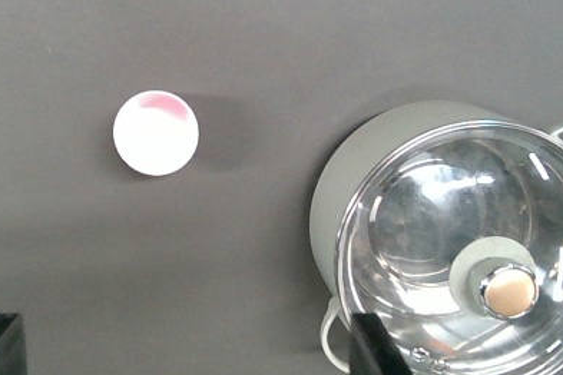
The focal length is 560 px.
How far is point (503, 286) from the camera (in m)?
0.416
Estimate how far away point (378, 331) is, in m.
0.137
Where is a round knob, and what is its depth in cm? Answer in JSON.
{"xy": [510, 289], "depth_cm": 41.6}
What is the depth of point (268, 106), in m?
0.577
